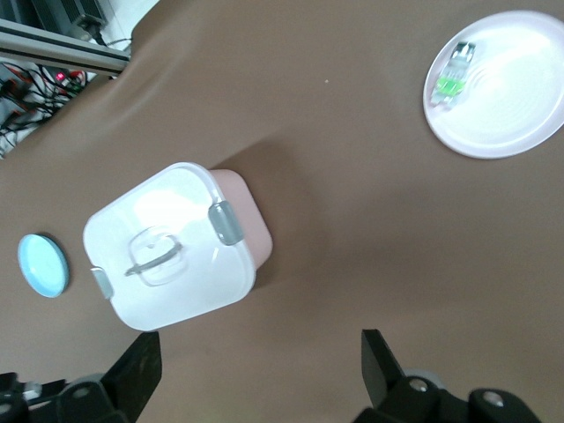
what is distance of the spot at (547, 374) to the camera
523 mm
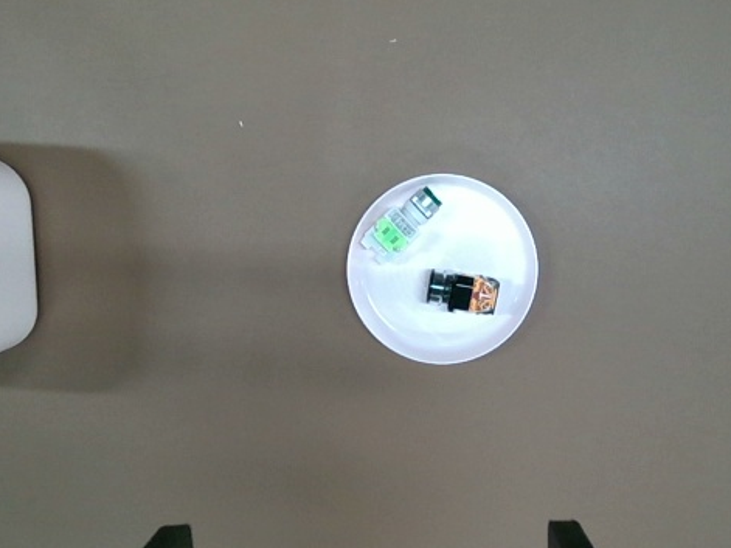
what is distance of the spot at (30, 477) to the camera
684 mm
